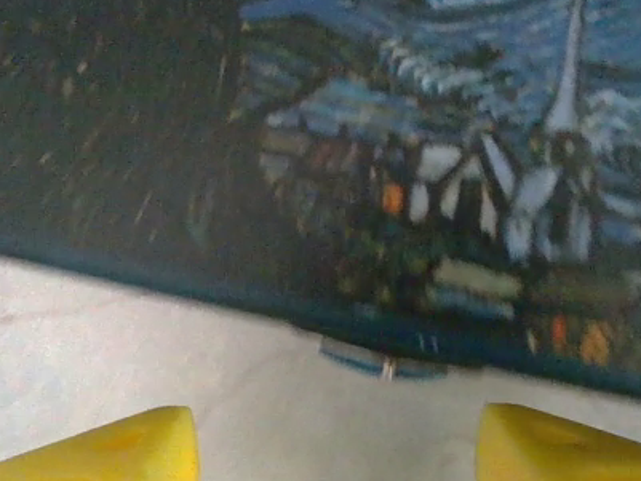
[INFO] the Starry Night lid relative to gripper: right by 1.0 cm, up by 5.4 cm and back by 0.4 cm
